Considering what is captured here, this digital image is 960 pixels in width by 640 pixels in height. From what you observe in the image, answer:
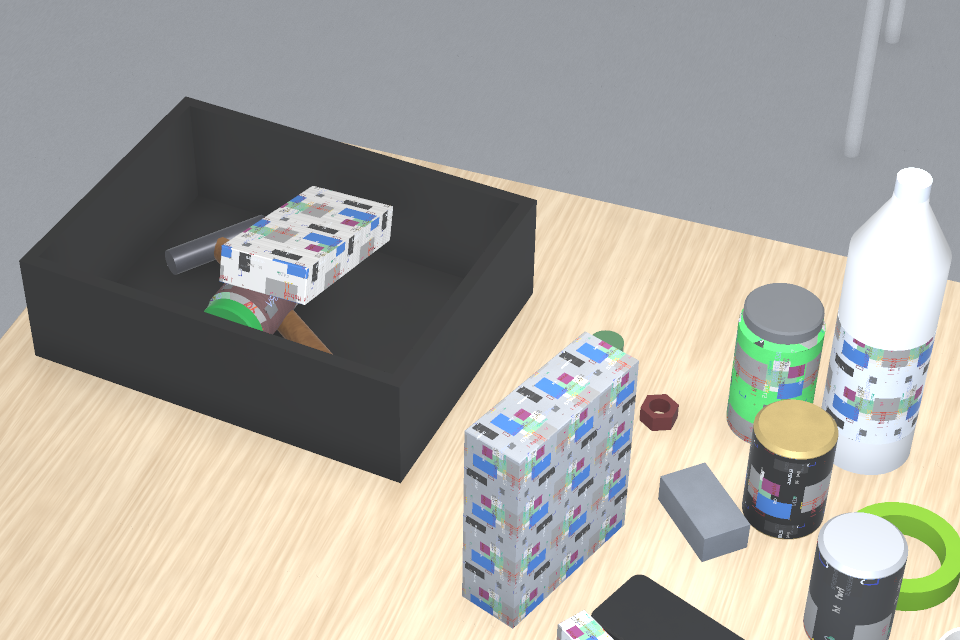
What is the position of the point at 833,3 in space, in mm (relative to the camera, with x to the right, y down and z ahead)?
(677, -606, 3919)

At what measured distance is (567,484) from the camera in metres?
1.707

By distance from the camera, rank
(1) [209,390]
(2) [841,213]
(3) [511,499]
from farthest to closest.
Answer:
(2) [841,213] → (1) [209,390] → (3) [511,499]

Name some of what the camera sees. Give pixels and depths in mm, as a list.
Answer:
- can (789, 469): 1770 mm
- block (703, 512): 1814 mm

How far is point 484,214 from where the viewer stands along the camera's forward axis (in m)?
2.029

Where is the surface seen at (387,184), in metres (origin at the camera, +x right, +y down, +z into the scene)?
(-0.093, -0.137, 2.062)

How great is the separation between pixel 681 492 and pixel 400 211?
44.5 centimetres

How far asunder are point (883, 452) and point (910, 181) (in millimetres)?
285

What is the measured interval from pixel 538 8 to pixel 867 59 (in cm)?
73.5

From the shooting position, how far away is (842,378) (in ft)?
6.045

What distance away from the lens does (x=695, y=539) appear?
181.0 cm

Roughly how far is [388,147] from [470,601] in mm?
1864

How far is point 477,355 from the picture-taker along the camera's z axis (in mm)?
1976

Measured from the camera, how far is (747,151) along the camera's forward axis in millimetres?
3554

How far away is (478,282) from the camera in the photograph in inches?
75.39

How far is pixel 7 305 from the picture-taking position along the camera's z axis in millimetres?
3217

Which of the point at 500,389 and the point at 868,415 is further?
the point at 500,389

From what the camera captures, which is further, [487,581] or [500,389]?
[500,389]
